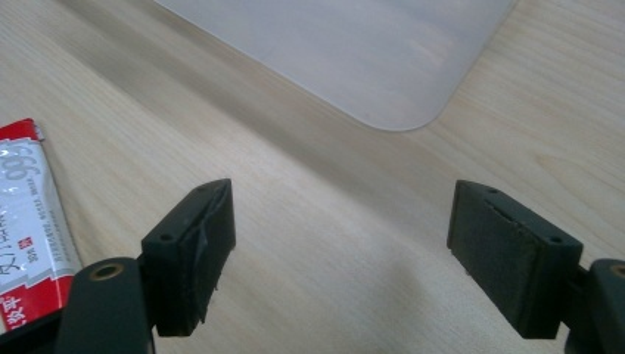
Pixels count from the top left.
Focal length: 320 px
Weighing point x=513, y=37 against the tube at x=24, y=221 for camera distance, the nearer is the tube at x=24, y=221.
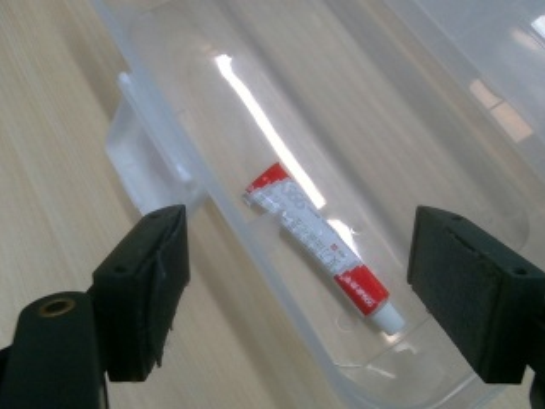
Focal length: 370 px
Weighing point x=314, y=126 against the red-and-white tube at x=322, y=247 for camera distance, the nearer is the red-and-white tube at x=322, y=247.
